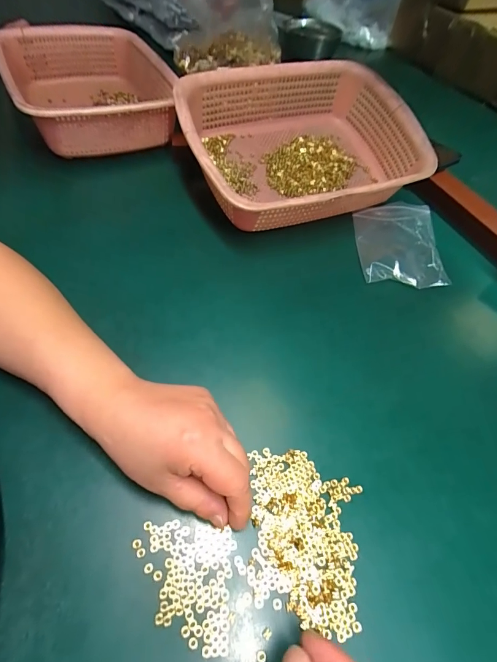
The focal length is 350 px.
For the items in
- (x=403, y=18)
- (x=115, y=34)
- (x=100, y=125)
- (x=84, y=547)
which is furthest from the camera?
(x=403, y=18)

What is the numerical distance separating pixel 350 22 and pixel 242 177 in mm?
813

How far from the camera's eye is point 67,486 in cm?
25.4

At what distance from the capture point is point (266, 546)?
0.24 m

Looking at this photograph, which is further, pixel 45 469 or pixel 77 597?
pixel 45 469

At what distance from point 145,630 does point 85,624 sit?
0.04m

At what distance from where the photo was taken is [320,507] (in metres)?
0.26

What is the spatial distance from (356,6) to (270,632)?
127.0 centimetres

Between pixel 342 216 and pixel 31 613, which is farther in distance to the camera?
pixel 342 216

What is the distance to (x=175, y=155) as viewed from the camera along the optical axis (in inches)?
20.44

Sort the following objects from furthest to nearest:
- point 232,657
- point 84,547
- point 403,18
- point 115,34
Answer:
point 403,18 → point 115,34 → point 84,547 → point 232,657

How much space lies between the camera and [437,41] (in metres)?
0.77

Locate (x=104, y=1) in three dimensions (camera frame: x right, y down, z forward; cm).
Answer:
(-38.4, -87.7, 93.2)

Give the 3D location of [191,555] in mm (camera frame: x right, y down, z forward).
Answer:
(-38, 149, 232)

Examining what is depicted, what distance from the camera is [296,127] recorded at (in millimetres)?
533

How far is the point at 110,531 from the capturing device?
0.24 m

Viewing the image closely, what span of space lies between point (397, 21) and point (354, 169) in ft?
1.93

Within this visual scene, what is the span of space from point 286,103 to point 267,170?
0.365 feet

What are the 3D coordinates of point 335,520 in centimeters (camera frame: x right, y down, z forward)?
(6.3, 13.7, 25.4)

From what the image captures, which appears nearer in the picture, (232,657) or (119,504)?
(232,657)

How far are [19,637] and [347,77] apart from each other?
67.5cm

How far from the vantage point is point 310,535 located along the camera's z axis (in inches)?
9.66

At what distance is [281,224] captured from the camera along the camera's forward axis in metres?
0.43
